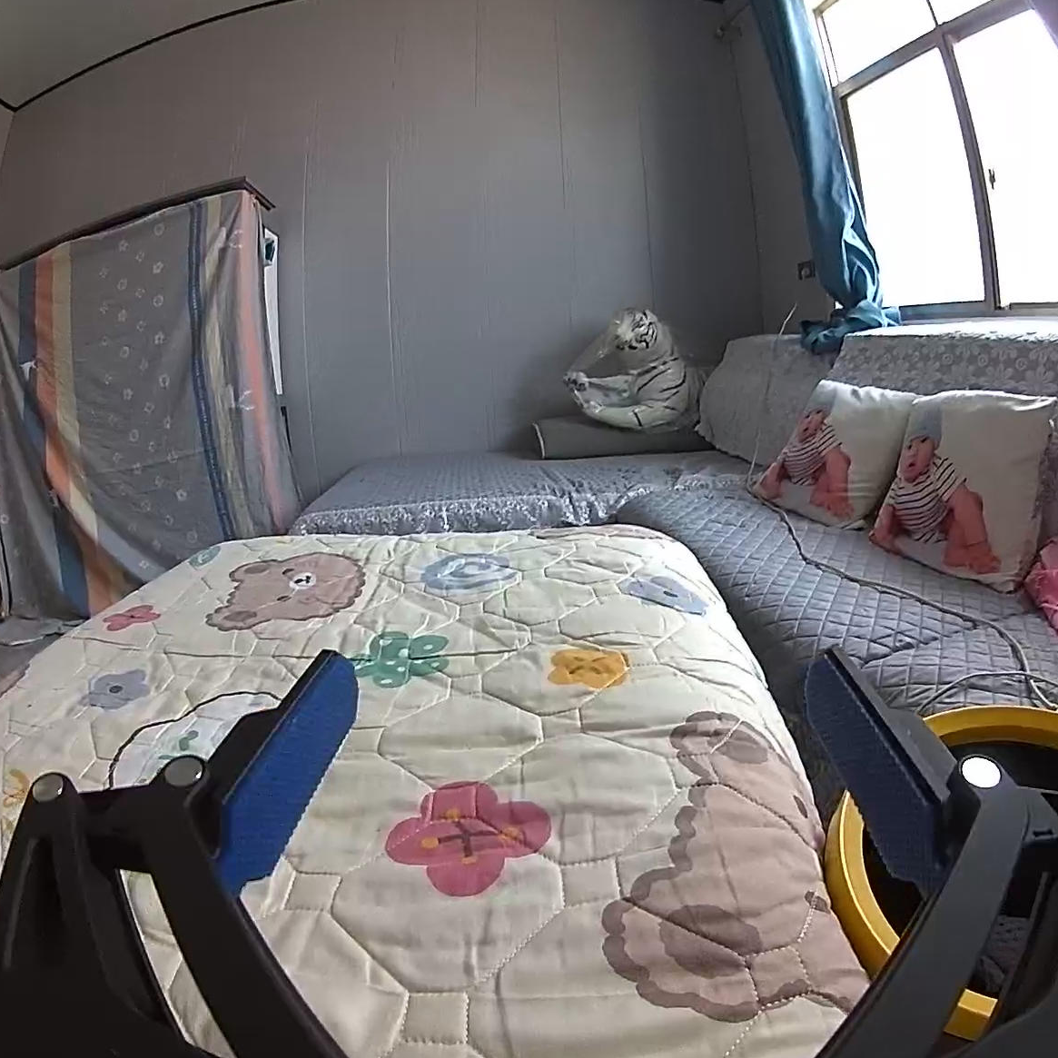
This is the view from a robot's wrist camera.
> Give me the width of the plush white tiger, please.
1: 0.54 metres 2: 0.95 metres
1
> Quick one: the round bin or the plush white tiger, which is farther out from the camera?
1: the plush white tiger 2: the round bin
1
